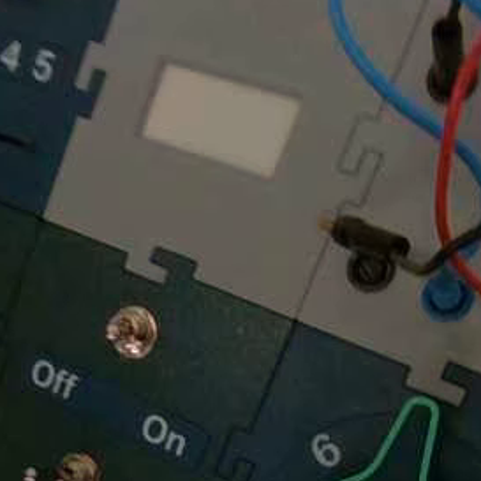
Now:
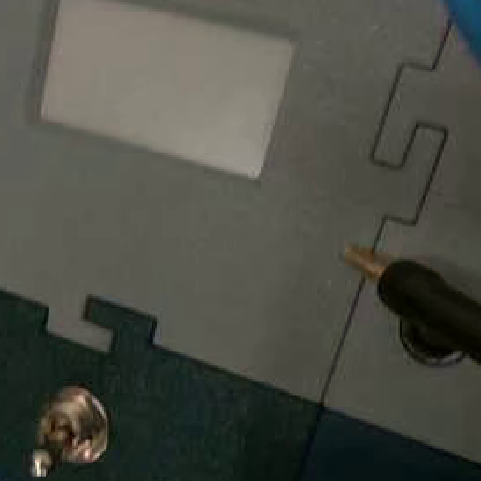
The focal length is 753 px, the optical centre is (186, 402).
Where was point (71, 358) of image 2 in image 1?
[138, 287]
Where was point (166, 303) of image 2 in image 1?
[205, 253]
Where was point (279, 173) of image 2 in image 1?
[283, 175]
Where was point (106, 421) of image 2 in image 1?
[155, 330]
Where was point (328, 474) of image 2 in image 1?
[296, 366]
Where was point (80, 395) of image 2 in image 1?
[140, 312]
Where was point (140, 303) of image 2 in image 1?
[188, 252]
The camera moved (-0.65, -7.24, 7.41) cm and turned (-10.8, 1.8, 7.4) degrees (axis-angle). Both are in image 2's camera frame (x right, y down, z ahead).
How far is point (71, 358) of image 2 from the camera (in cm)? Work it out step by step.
In image 1: (138, 287)
Lens distortion: small
Corrected for the turn = (138, 287) rotated by (10.8, -1.8, -7.4) degrees = (87, 145)
Disparity in y = 145 − 358 = -213 px
Pixels from centre = 145 − 402 = -257 px
Depth = (focal length × move down − pixels from centre × move ahead) / disparity = (753 × (-7.24) − (-257) × 7.41) / (-213) = (-5451.72 − (-1904.37)) / (-213) = -3547.35 / (-213) = 16.7 cm
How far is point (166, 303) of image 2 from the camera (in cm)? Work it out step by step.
In image 1: (205, 253)
Lens distortion: small
Corrected for the turn = (205, 253) rotated by (10.8, -1.8, -7.4) degrees = (152, 99)
Disparity in y = 99 − 303 = -204 px
Pixels from centre = 99 − 402 = -303 px
Depth = (focal length × move down − pixels from centre × move ahead) / disparity = (753 × (-7.24) − (-303) × 7.41) / (-204) = (-5451.72 − (-2245.23)) / (-204) = -3206.49 / (-204) = 15.7 cm
